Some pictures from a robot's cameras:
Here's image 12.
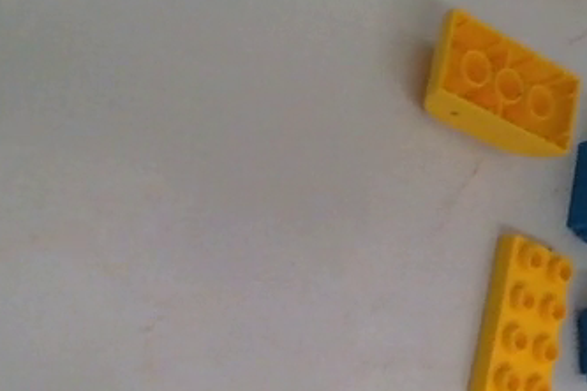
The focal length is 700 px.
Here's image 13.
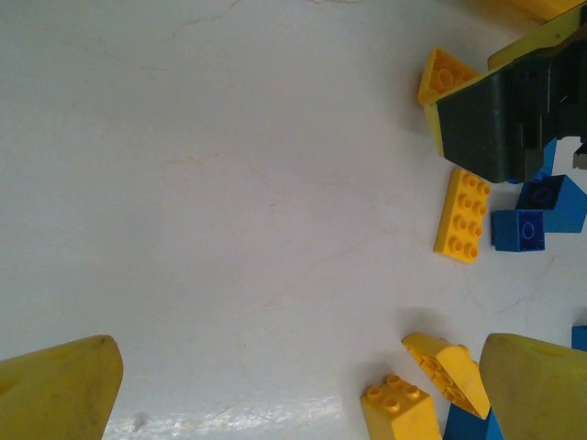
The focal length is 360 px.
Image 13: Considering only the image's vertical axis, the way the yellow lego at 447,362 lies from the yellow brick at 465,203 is down.
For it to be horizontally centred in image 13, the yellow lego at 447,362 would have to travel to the left.
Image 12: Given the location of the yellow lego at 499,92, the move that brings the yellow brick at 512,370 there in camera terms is 7mm to the left, 101mm up and 7mm back.
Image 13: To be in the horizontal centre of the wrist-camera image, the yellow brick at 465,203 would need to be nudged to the left.
